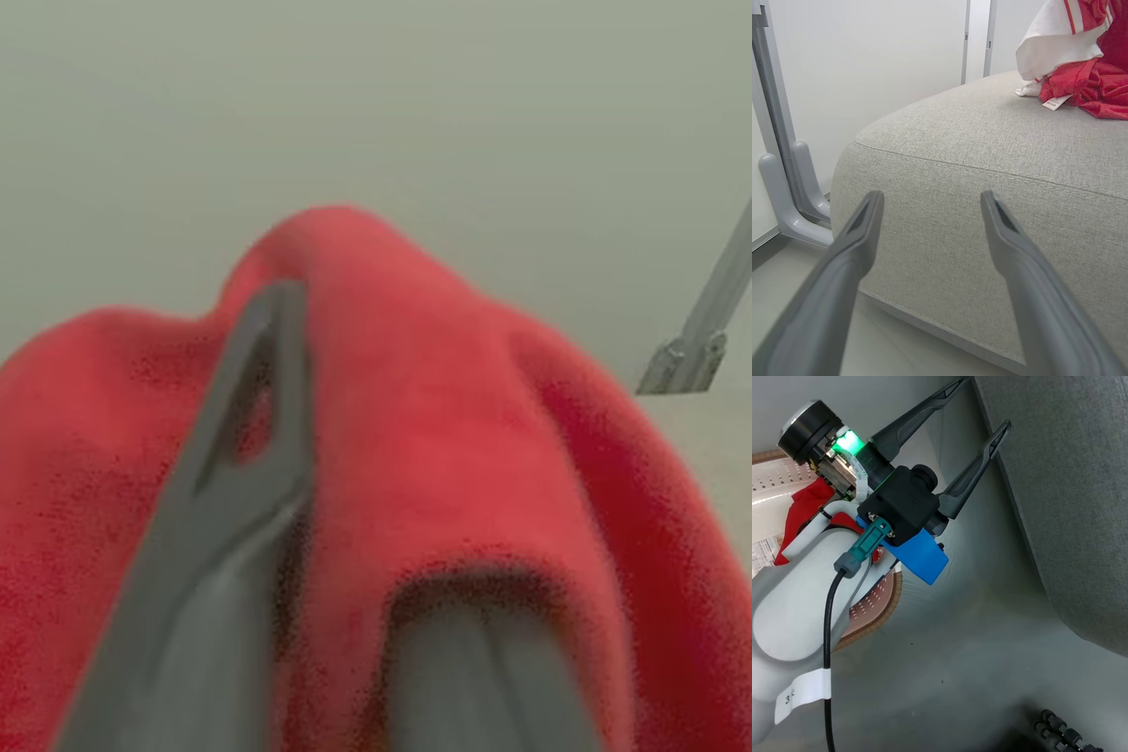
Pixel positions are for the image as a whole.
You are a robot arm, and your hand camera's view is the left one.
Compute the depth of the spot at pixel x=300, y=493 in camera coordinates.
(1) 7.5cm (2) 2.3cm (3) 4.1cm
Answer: (1) 7.5cm
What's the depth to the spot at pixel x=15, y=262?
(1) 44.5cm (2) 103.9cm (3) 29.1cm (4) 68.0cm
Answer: (4) 68.0cm
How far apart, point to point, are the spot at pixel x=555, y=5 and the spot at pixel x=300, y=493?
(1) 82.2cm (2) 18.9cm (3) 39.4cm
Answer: (1) 82.2cm
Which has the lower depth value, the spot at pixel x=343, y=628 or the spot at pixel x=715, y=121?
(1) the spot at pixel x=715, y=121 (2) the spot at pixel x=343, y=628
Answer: (2) the spot at pixel x=343, y=628
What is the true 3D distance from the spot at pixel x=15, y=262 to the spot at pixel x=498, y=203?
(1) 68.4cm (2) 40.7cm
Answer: (2) 40.7cm
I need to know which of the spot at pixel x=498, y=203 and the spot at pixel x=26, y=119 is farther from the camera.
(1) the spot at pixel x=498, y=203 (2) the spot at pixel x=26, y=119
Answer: (1) the spot at pixel x=498, y=203
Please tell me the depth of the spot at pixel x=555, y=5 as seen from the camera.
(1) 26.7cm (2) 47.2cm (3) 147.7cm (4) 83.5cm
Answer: (4) 83.5cm
